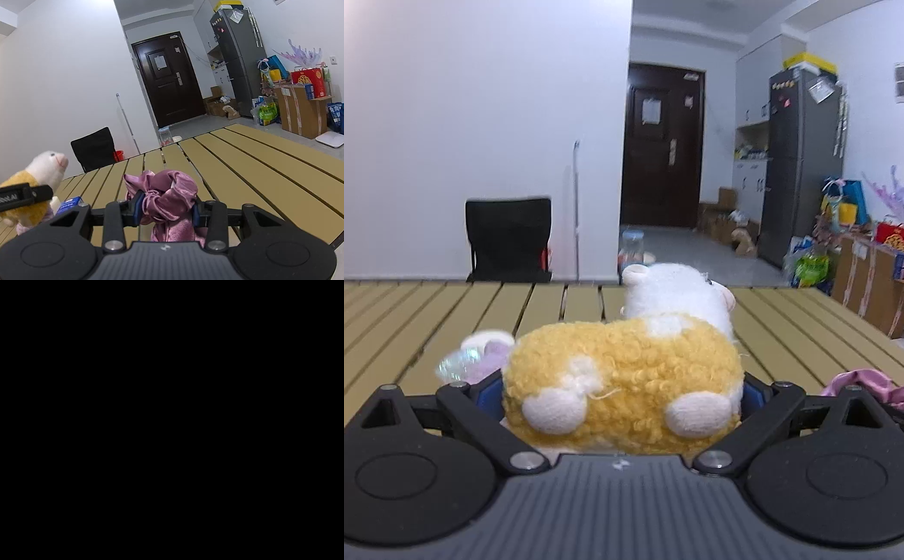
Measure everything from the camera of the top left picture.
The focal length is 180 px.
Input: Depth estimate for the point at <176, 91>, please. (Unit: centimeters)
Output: 393.2 cm
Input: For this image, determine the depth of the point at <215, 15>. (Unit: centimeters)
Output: 218.1 cm
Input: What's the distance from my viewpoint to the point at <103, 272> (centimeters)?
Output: 3.7 cm
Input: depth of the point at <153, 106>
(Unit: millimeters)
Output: 3931 mm
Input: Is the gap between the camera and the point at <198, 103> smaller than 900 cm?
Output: yes
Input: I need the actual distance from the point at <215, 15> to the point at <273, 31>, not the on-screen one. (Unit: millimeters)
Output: 931 mm
